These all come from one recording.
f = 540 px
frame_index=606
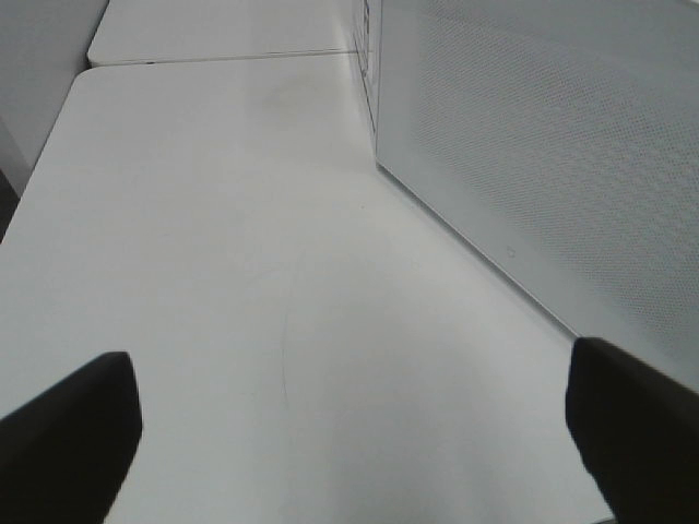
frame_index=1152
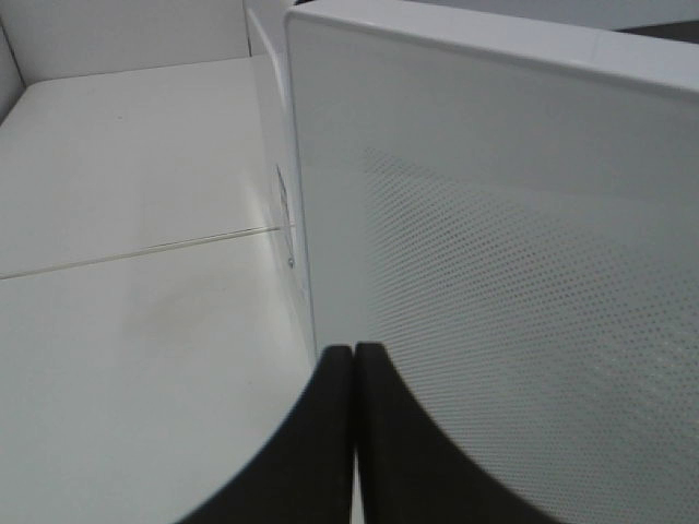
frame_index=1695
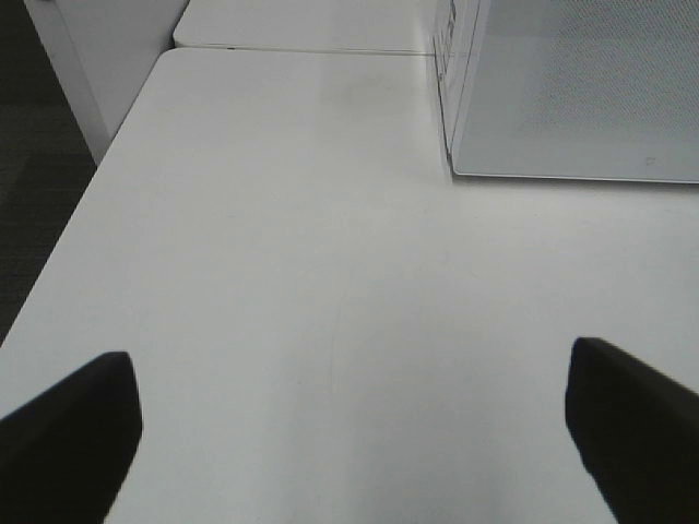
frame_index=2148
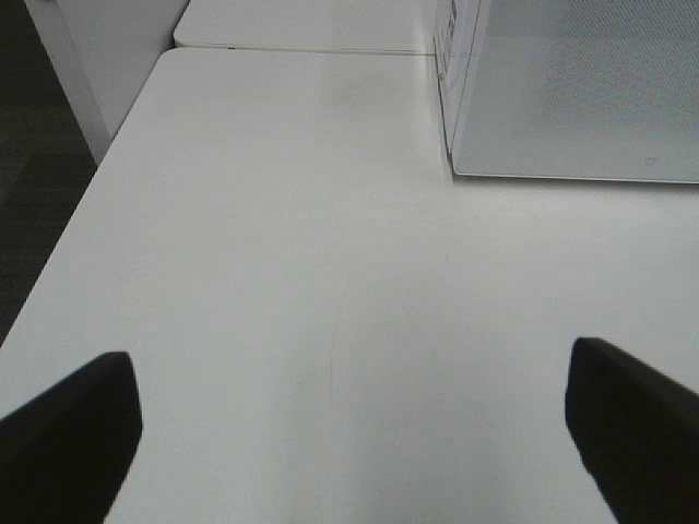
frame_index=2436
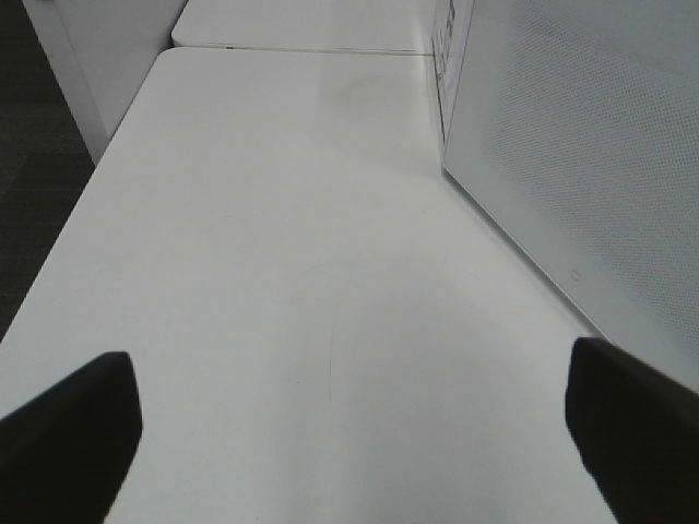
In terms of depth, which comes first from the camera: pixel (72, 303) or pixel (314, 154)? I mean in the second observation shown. pixel (314, 154)
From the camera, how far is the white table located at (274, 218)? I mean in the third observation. 495 mm
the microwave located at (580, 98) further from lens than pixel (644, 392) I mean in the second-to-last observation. yes
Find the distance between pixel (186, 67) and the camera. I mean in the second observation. 1068 mm
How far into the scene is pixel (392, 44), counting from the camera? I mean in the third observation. 712 mm
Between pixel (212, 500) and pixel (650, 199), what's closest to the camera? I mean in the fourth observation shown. pixel (212, 500)
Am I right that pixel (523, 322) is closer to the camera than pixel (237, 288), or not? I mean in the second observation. yes
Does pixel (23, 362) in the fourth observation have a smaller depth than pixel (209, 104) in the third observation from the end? yes
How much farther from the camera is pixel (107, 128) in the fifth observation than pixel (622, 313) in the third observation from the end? 151 mm
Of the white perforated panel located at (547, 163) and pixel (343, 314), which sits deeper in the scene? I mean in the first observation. pixel (343, 314)
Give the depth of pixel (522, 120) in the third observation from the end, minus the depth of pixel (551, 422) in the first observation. 103 mm
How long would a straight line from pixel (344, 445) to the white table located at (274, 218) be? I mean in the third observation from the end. 218 mm
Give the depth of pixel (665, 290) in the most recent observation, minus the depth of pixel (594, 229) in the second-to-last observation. -150 mm
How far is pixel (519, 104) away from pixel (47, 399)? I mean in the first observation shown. 338 mm
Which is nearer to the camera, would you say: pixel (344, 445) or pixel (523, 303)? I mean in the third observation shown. pixel (344, 445)
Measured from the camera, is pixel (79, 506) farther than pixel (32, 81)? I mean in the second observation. no
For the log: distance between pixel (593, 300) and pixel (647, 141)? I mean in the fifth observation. 137 mm
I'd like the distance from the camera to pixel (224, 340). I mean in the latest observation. 407 mm
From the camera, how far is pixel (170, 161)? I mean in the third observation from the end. 551 mm
